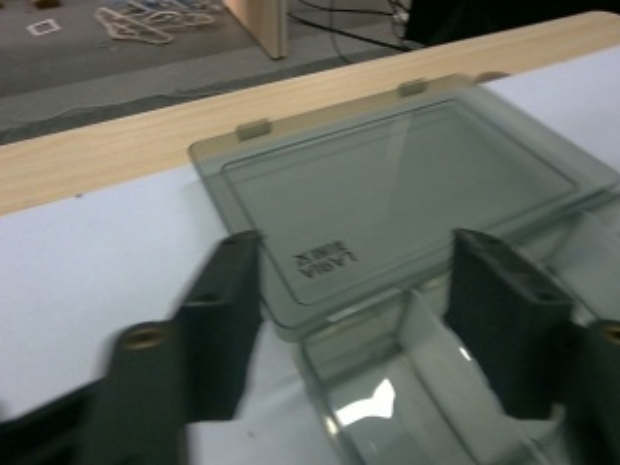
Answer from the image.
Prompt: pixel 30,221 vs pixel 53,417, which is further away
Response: Pixel 30,221.

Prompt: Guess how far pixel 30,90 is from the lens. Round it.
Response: 146 centimetres.

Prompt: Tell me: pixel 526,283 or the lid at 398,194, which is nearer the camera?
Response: Pixel 526,283.

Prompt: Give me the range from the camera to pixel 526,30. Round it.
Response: 46 centimetres.

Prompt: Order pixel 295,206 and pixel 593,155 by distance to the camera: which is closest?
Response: Pixel 295,206.

